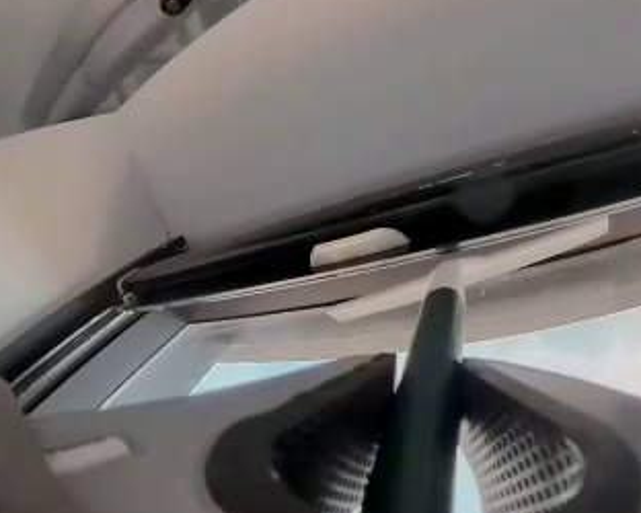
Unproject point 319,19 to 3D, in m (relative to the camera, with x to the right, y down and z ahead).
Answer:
(-0.016, -0.251, 0.291)

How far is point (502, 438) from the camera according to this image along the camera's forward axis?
0.078m

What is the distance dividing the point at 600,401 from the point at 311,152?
0.363 meters

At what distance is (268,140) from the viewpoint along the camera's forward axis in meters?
0.389

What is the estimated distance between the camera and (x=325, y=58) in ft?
1.012

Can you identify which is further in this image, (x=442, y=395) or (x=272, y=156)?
(x=272, y=156)

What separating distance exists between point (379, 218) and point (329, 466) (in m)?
0.155

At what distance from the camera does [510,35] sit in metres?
0.213

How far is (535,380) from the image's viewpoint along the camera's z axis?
7.5cm

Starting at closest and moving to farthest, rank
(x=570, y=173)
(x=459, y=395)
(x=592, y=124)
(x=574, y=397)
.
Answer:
(x=574, y=397), (x=459, y=395), (x=570, y=173), (x=592, y=124)

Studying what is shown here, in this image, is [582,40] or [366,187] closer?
[582,40]

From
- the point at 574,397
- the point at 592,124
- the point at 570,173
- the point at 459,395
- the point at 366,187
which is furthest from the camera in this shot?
the point at 366,187

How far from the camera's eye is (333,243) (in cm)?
22.4

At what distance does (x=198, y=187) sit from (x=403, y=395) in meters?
0.459

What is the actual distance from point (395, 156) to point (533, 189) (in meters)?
0.192

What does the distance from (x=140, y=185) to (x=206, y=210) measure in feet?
0.479

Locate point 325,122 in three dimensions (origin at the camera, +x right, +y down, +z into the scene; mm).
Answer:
(0, -151, 343)

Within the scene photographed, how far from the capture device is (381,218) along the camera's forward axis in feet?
0.678

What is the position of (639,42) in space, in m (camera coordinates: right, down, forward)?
(0.285, -0.204, 0.150)

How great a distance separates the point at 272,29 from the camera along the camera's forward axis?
1.047ft

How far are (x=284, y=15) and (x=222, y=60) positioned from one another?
0.339 feet

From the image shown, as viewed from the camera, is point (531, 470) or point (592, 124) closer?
point (531, 470)

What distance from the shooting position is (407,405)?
101mm
